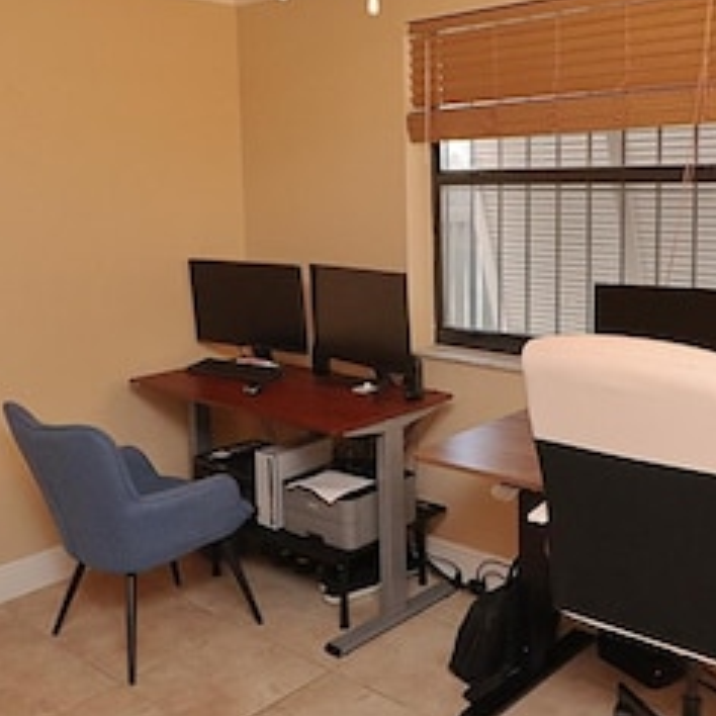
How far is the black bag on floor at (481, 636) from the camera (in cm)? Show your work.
Endpoints: (510, 569), (481, 684)
Actual size ≈ 36.0 cm
Size in the image = √((510 − 481)² + (684 − 569)²) = 119 px
Focal length ≈ 920 px
Distance from the camera = focal length × actual size ÷ size in the image = 920 × 36.0 ÷ 119 = 278.3 cm
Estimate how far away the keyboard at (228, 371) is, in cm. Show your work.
Endpoints: (191, 364), (277, 375)
Actual size ≈ 36.3 cm
Size in the image = √((277 − 191)² + (375 − 364)²) = 87 px
Distance from the camera = focal length × actual size ÷ size in the image = 920 × 36.3 ÷ 87 = 383.9 cm
